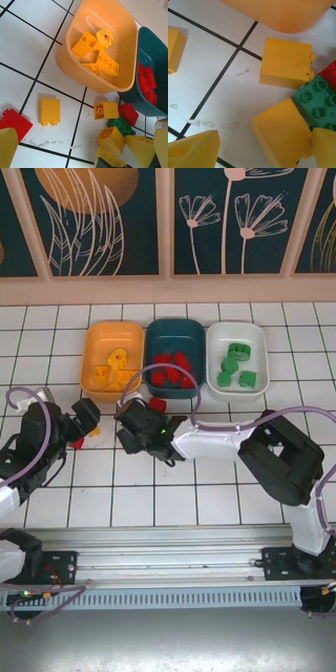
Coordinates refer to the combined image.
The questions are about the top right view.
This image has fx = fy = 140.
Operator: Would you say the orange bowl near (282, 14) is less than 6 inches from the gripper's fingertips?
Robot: yep
